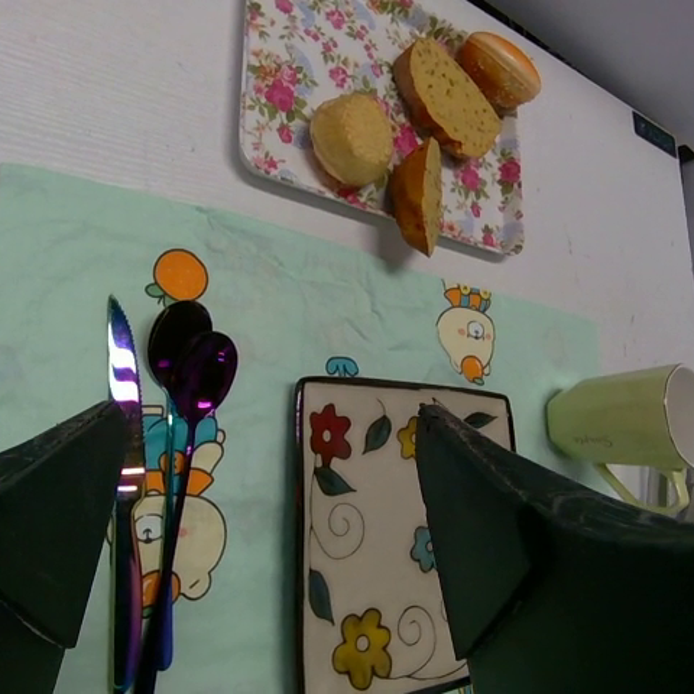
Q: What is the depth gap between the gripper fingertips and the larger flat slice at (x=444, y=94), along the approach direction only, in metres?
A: Something like 0.395 m.
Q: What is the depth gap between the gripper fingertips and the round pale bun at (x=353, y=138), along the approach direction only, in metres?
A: Something like 0.288 m.
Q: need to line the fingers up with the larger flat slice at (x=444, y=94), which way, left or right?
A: Hmm, right.
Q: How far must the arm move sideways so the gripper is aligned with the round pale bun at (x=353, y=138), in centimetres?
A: Close to 4.9 cm to the right.
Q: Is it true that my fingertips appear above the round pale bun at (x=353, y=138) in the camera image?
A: No.
